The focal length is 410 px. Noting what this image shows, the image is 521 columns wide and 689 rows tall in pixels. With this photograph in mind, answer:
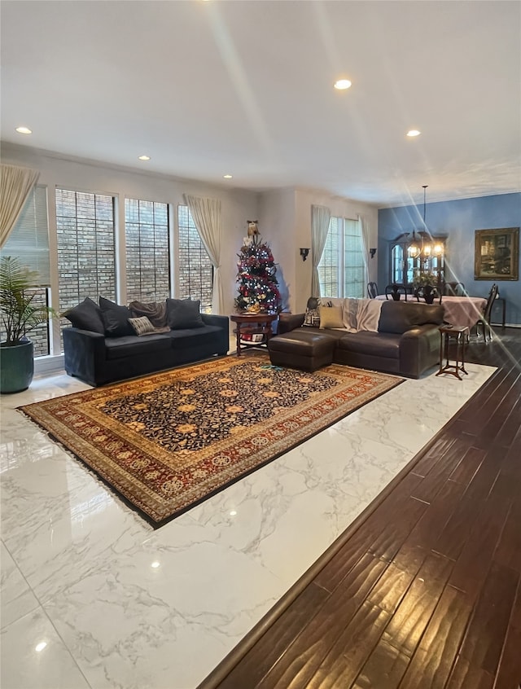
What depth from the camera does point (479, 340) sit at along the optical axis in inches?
289

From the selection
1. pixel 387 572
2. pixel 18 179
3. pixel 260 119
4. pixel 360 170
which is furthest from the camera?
pixel 360 170

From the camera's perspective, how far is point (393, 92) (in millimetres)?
3479

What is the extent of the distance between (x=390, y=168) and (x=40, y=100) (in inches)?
188

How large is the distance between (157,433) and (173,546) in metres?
1.42

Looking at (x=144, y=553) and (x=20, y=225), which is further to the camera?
(x=20, y=225)

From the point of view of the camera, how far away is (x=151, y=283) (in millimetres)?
6648

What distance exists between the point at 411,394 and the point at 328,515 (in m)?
2.45

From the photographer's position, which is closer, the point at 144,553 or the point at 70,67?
the point at 144,553

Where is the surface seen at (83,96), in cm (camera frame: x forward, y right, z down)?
(354, -154, -215)

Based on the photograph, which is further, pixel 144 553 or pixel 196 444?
pixel 196 444

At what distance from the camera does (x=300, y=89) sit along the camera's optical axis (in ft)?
11.2

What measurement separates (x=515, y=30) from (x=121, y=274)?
17.2 ft

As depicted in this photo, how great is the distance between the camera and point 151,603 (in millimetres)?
1744

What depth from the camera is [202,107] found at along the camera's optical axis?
3.78 m

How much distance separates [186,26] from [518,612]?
3.54 metres

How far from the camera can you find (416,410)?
12.8 feet

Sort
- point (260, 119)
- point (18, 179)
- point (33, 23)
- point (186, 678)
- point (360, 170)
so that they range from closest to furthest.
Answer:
point (186, 678), point (33, 23), point (260, 119), point (18, 179), point (360, 170)

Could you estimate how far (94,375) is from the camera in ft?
15.4

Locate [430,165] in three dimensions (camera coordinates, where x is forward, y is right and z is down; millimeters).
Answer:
(6020, 2508, -2640)

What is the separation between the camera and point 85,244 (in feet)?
19.1

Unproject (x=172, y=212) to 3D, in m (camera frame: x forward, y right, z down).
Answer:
(6.79, -1.47, -2.19)

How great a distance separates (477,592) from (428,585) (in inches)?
8.0
